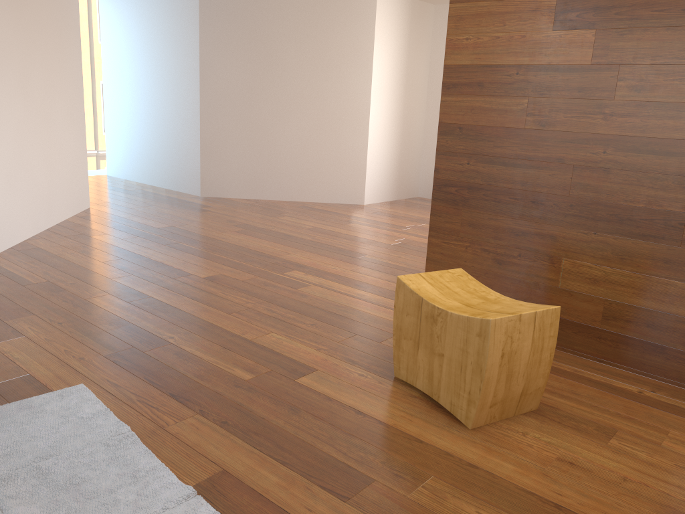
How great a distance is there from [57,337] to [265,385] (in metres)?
1.06

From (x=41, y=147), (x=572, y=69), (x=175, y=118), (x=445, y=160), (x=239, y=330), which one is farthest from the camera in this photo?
(x=175, y=118)

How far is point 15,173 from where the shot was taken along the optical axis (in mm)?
4179

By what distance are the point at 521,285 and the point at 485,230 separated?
33 cm

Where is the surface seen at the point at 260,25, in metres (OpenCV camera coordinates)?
(-0.86, -2.43, 6.23)

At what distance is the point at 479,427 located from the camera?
2118mm

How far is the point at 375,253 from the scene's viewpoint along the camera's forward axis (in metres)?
4.52

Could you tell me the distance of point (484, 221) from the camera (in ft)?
9.87

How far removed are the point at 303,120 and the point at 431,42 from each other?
75.6 inches

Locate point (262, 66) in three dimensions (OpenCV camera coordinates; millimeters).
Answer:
(-853, -2030, 6327)

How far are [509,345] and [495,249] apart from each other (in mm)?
1036

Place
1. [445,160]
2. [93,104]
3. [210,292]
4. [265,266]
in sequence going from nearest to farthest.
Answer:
[445,160] < [210,292] < [265,266] < [93,104]

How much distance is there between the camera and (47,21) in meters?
4.62

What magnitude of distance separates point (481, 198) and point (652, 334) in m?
1.00

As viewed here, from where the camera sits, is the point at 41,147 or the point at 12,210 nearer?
the point at 12,210

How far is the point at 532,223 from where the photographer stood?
2.84 m

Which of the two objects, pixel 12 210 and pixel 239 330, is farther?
pixel 12 210

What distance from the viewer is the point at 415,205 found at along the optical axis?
683 cm

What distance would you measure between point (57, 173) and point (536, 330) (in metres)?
4.27

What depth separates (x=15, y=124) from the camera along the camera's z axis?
4.16 metres

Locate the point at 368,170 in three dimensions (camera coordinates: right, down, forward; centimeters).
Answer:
(29, -96, 664)

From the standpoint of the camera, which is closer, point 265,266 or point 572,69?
point 572,69

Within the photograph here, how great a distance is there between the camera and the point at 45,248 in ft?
13.7
